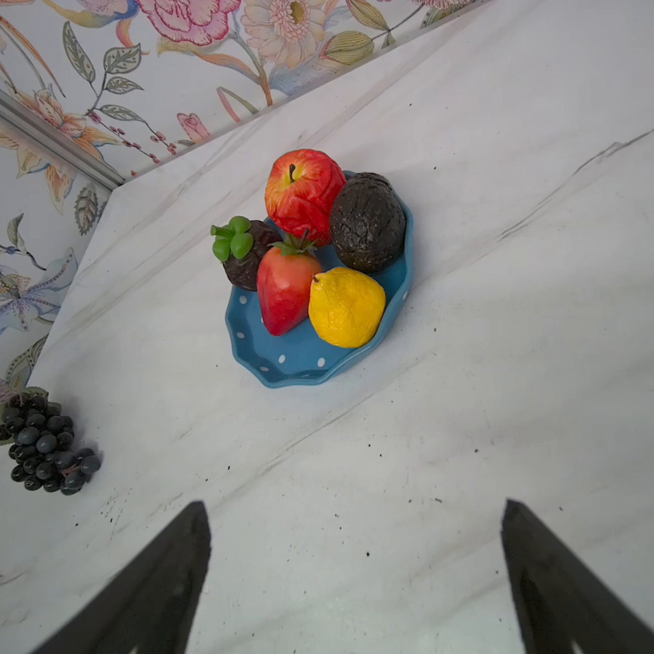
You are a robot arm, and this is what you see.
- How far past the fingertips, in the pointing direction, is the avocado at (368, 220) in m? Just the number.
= 0.200
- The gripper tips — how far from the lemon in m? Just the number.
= 0.172
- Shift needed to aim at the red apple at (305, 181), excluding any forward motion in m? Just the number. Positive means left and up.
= 0.041, 0.046
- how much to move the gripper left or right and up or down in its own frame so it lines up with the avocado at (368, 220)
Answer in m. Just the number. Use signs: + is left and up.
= -0.008, 0.029
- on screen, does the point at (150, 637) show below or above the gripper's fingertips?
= below
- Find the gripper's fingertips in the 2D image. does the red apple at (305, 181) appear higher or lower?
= higher
